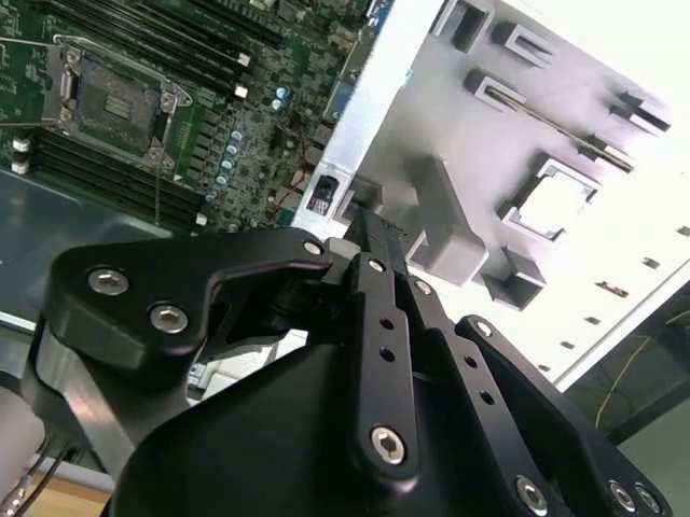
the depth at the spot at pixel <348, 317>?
About 3.8 inches.
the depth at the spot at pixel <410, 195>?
About 14.7 inches.
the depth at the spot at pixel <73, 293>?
About 2.6 inches.
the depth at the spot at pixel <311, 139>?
About 13.2 inches.
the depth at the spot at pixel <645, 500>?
About 3.1 inches.
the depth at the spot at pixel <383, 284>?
About 4.4 inches.
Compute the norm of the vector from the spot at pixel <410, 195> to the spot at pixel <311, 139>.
Somewhere around 3.9 inches.
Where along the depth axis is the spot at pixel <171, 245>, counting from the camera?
Maybe 3.5 inches.
